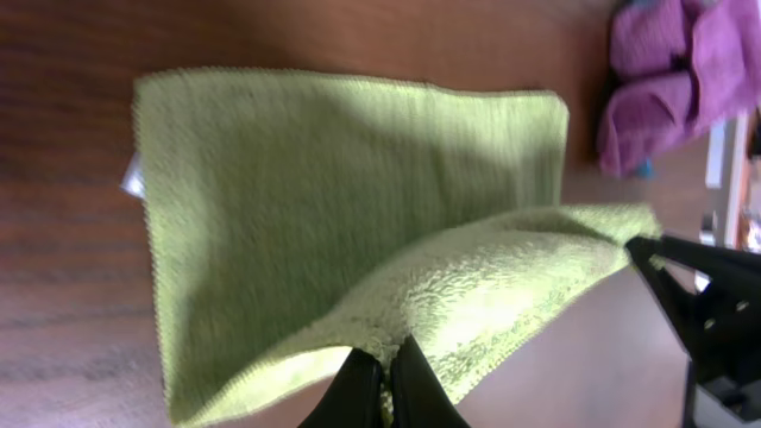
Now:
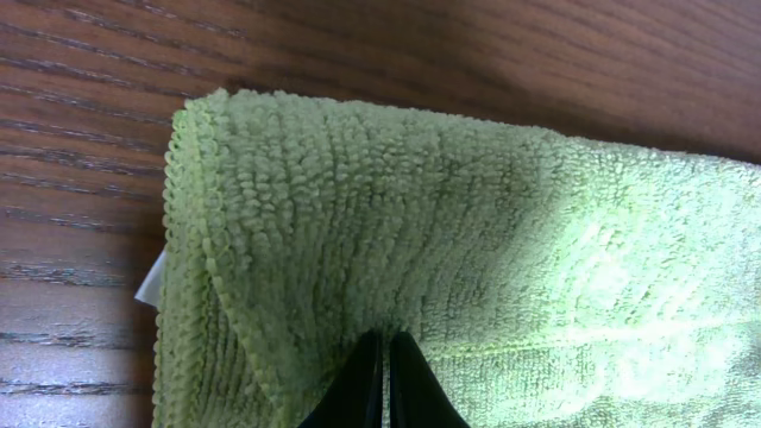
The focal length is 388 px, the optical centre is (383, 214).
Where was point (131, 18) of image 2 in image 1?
[84, 18]
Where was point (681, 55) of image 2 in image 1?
[441, 25]
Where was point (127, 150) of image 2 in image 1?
[97, 101]
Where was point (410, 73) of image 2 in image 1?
[266, 45]
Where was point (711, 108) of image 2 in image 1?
[465, 59]
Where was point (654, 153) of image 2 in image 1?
[419, 89]
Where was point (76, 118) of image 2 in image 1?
[62, 82]
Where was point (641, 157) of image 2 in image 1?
[411, 91]
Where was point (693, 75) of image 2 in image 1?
[451, 38]
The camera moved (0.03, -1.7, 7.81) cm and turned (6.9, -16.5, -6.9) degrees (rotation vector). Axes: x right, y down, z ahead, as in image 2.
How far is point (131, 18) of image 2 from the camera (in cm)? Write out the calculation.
Same point in image 1: (84, 18)
Lens distortion: small
Corrected for the turn = (84, 18) rotated by (-6.9, 16.5, 6.9) degrees = (260, 75)
Disparity in x = 260 − 131 = 129 px
Pixels from centre = 260 − 383 = -123 px
Depth = (focal length × move right − pixels from centre × move ahead) / disparity = (388 × 0.03 − (-123) × 7.81) / 129 = (11.64 − (-960.63)) / 129 = 972.27 / 129 = 7.5 cm
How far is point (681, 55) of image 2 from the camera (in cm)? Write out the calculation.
Same point in image 1: (441, 25)
Lens distortion: small
Corrected for the turn = (441, 25) rotated by (-6.9, 16.5, 6.9) degrees = (579, 80)
Disparity in x = 579 − 681 = -102 px
Pixels from centre = 579 − 383 = 196 px
Depth = (focal length × move right − pixels from centre × move ahead) / disparity = (388 × 0.03 − 196 × 7.81) / (-102) = (11.64 − 1530.76) / (-102) = -1519.12 / (-102) = 14.9 cm
